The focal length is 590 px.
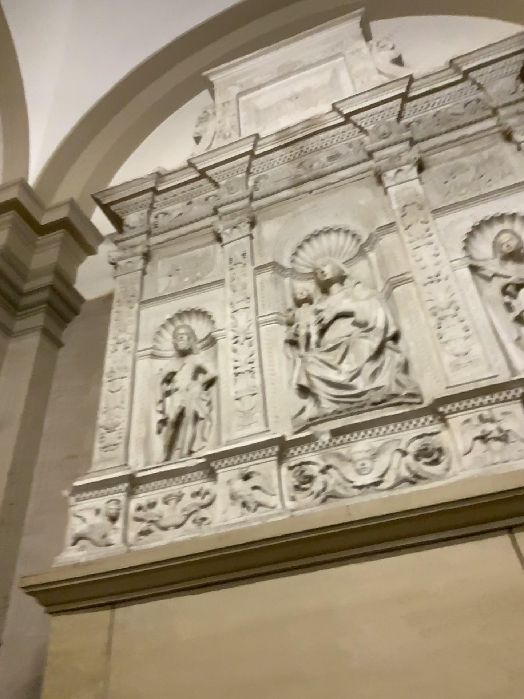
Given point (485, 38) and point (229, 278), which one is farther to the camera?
point (485, 38)

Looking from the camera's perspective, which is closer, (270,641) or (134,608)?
(270,641)

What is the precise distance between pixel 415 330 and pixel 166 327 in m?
1.11

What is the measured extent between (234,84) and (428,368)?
2.36 metres

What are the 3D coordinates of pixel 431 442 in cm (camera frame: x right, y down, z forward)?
(52, 29, 182)

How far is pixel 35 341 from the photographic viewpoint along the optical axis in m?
2.96

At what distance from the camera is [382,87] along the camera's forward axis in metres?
2.96

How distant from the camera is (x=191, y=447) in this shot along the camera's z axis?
7.27 feet

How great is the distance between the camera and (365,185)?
8.93ft

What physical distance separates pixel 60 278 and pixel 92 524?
1.56 metres

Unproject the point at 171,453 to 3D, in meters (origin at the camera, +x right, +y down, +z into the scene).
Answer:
(-0.35, 0.40, 2.24)

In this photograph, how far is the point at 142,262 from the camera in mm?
2926

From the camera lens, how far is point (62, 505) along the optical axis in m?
2.45

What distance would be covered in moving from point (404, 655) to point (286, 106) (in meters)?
2.78

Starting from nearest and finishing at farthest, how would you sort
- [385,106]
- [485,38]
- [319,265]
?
1. [319,265]
2. [385,106]
3. [485,38]

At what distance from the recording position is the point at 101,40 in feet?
12.6

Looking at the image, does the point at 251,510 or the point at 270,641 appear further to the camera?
the point at 251,510

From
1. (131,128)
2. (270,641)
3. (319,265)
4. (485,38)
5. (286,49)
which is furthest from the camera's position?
(131,128)

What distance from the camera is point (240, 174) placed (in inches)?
119

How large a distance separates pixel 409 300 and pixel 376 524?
0.92 metres

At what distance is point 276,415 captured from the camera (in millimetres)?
2137

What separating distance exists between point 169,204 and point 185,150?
40 cm

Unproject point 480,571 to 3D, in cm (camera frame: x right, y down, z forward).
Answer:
(57, 58, 154)
